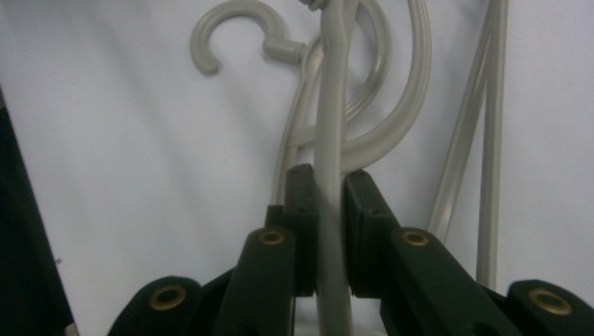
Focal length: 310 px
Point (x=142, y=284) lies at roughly seventeen centimetres from the camera.
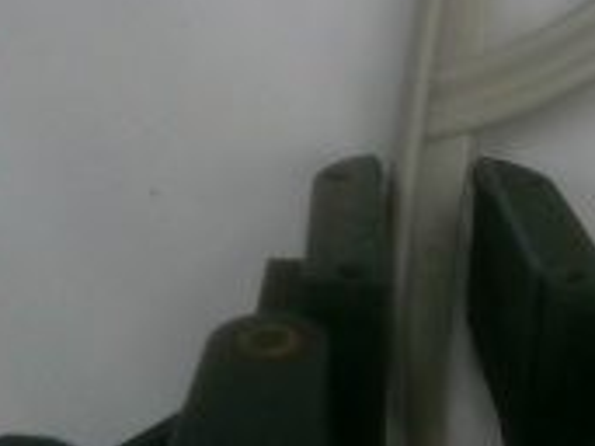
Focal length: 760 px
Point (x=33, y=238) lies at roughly twelve centimetres from the camera.
